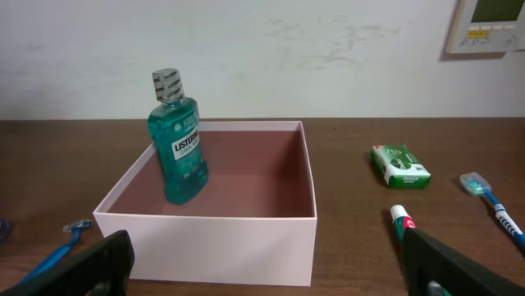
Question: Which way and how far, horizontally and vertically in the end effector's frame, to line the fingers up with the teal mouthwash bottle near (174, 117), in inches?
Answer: 4.0 inches to the left, then 1.1 inches down

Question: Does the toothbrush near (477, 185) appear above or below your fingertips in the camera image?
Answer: above

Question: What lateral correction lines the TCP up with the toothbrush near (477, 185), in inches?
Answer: 11.8 inches to the right

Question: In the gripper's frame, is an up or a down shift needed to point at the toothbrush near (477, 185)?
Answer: down

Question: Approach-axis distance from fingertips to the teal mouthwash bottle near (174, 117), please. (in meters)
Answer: 0.226 meters

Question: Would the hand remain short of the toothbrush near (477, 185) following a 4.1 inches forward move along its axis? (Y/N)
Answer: Y

